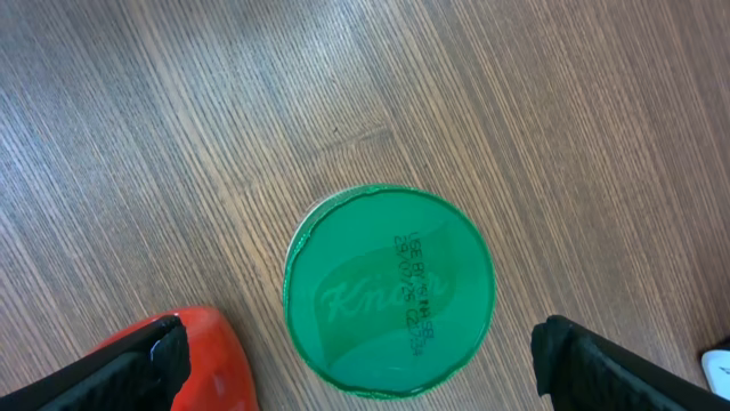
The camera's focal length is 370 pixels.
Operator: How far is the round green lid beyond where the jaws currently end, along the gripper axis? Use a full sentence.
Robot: Only counting the approach direction, the round green lid is forward of the fingertip plane by 0.019 metres.
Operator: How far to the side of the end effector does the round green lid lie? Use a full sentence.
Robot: Centering the tool tip on the round green lid calls for a sideways translation of 0.009 metres right.
